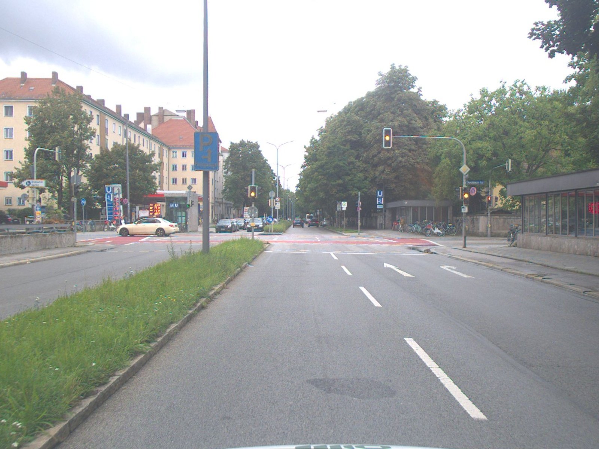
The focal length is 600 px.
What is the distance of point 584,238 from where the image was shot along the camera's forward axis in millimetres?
22740

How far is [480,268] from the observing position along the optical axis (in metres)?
19.4

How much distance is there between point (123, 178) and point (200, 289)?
66.6 metres

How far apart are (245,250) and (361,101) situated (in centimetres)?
6138

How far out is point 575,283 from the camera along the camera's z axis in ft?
48.0

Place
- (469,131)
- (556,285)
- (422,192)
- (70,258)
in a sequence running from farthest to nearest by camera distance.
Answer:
1. (422,192)
2. (469,131)
3. (70,258)
4. (556,285)

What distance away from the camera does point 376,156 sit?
7328cm

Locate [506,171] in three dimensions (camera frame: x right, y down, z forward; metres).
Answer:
(17.80, -4.30, 51.65)

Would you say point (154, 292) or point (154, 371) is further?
point (154, 292)

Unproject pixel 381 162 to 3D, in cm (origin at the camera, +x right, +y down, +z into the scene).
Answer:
(976, -707, 7175)

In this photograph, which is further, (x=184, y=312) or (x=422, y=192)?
(x=422, y=192)

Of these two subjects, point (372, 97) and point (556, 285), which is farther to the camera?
point (372, 97)

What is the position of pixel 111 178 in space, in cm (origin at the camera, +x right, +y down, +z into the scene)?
(-2296, -540, 7420)

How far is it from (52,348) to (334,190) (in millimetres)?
66475

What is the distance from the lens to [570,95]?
2784cm

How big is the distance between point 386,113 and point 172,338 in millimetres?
68357

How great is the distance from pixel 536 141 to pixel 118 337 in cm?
4996

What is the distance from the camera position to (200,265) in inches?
488

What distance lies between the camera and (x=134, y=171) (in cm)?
7641

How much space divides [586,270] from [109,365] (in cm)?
1539

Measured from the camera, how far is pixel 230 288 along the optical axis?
12920 mm

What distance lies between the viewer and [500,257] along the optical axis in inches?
932

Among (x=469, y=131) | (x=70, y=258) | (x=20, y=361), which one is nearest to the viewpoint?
(x=20, y=361)
